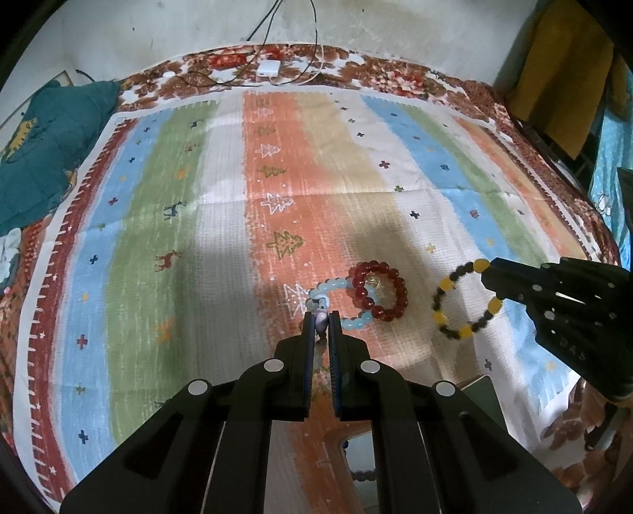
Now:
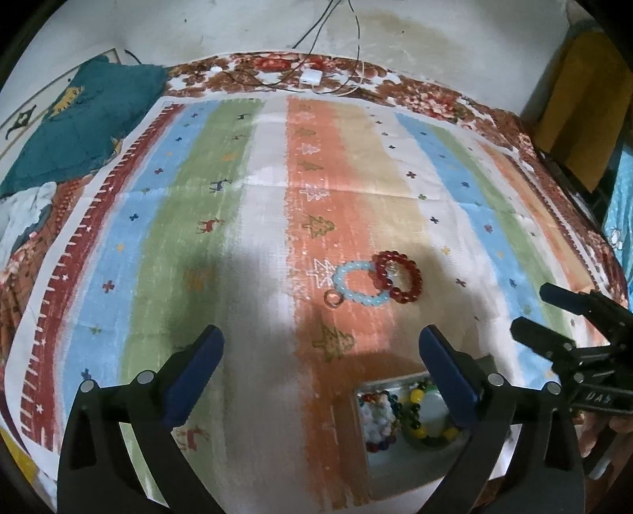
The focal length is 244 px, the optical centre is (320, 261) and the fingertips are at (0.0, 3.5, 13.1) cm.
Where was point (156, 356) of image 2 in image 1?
[140, 415]
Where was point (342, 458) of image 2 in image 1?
[342, 491]
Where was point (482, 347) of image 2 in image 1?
[478, 355]
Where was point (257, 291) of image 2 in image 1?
[226, 332]
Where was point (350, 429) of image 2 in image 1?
[342, 463]
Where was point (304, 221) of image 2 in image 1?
[268, 240]
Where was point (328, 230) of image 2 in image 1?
[296, 246]
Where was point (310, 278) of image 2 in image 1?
[282, 308]
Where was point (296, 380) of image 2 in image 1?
[282, 425]
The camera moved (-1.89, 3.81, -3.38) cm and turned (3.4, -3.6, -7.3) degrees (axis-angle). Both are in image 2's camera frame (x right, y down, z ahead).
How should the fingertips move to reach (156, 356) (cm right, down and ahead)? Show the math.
Match in image 1: (140, 415)
Lens distortion: too large to triangulate
Depth by eye ≈ 18.5 cm
Right of the camera ≈ -16.1 cm
Down from the camera ≈ 9.4 cm
From the fingertips = (right, down, depth) − fingertips = (-16.1, 9.4, 18.5) − (0.0, 3.5, 13.1) = (-16.1, 5.9, 5.4) cm
Between the fingers? no
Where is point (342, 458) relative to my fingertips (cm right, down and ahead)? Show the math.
Match in image 1: (342, 491)
Lens distortion: too large to triangulate
Depth by eye ≈ 16.3 cm
Right of the camera ≈ 1.9 cm
Down from the camera ≈ 17.6 cm
From the fingertips = (right, down, depth) − fingertips = (1.9, 17.6, 16.3) − (0.0, 3.5, 13.1) = (1.9, 14.1, 3.2) cm
Between the fingers? no
